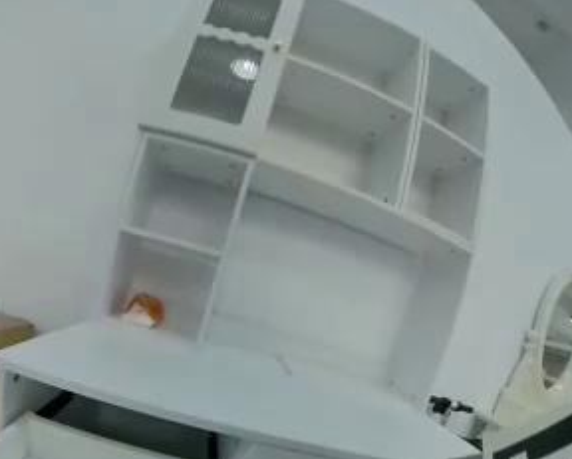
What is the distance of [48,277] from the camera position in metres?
0.781

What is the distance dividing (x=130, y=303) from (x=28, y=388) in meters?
0.446

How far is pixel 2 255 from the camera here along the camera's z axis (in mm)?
754

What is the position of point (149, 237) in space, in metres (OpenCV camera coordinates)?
(-0.324, 0.007, 0.688)

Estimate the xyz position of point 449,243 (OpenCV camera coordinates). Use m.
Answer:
(0.487, 0.020, 0.898)

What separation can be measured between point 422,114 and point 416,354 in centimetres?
73.6

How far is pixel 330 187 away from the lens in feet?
2.683

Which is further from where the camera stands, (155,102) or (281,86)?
(281,86)

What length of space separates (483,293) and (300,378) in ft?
3.042

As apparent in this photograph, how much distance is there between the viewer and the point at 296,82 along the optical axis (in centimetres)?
93.1

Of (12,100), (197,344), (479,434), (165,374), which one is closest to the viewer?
(165,374)

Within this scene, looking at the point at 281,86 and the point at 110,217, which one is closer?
the point at 110,217

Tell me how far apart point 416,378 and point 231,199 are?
0.821m

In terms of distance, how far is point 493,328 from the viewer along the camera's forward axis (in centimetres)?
118.1

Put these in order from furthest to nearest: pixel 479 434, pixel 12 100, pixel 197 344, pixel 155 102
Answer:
pixel 479 434
pixel 12 100
pixel 155 102
pixel 197 344

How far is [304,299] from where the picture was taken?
0.987m

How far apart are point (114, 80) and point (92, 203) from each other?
0.452 meters

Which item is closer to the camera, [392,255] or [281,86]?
[281,86]

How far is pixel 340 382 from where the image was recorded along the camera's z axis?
2.666 ft

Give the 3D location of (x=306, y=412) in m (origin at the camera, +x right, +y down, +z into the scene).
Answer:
(0.049, 0.313, 0.466)

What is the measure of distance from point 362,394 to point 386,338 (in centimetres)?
33.3

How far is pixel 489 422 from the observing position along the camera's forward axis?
105.4cm

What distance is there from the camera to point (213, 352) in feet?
2.284
